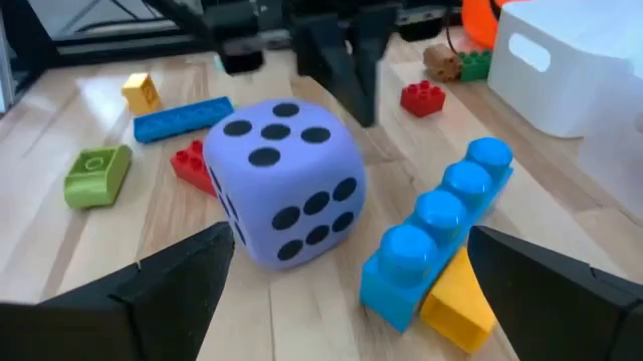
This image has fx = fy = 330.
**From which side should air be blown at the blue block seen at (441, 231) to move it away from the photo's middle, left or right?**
Left

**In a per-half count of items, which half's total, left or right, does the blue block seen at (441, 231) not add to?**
Left

